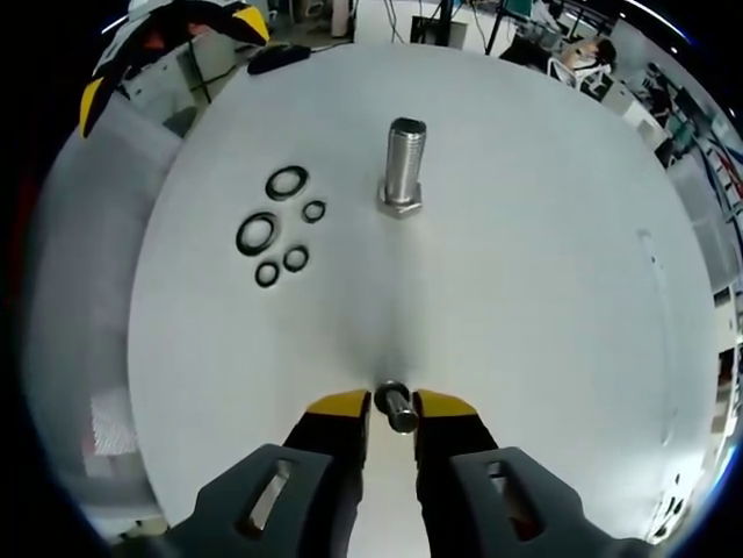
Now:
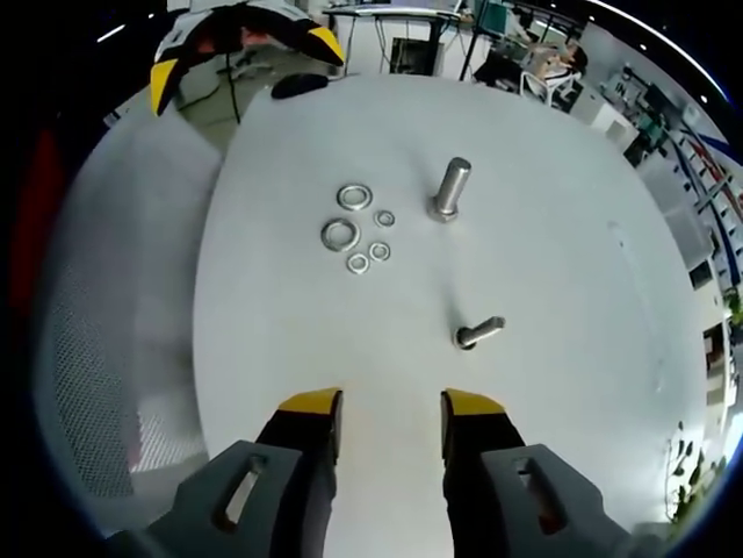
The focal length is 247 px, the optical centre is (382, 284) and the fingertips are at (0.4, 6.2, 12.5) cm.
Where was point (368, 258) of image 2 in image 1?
[281, 266]
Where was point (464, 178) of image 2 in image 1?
[418, 148]
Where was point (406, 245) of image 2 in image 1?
[336, 248]
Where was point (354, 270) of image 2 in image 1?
[261, 281]
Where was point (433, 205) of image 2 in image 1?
[383, 192]
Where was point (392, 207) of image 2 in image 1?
[329, 196]
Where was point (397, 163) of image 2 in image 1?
[355, 138]
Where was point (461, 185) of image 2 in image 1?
[416, 160]
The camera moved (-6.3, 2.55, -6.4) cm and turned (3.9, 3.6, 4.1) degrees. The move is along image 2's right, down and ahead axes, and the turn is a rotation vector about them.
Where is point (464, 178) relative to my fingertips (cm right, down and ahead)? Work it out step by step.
In image 1: (418, 148)
Lens distortion: too large to triangulate
Depth by eye ≈ 18.3 cm
Right of the camera ≈ 6.8 cm
Down from the camera ≈ -8.8 cm
Offset = (right, down, depth) - fingertips = (6.8, -8.8, 18.3) - (0.4, 6.2, 12.5) = (6.4, -15.0, 5.8) cm
Is that point where the fingertips would close? no
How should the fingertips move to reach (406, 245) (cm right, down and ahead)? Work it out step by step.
In image 1: (336, 248)
Lens distortion: small
Without the rotation = (336, 248) rotated by (-3.9, -3.6, -4.1) degrees = (318, 269)
Disparity in x = 318 - 406 = -88 px
Pixels from centre = 318 - 382 = -64 px
Depth = (focal length · move right - pixels from centre · move ahead) / disparity = (247 · (-6.3) - (-64) · (-6.4)) / (-88) = (-1556.1 - 409.6) / (-88) = -1965.7 / (-88) = 22.3 cm
Right of the camera = (x - centre x) · depth / focal length = (406 - 382) · 22.3 / 247 = 2.2 cm
Down from the camera = (y - centre y) · depth / focal length = (245 - 284) · 22.3 / 247 = -3.5 cm
Offset = (right, down, depth) - fingertips = (2.2, -3.5, 22.3) - (0.4, 6.2, 12.5) = (1.8, -9.7, 9.8) cm
Is that point where the fingertips would close? no
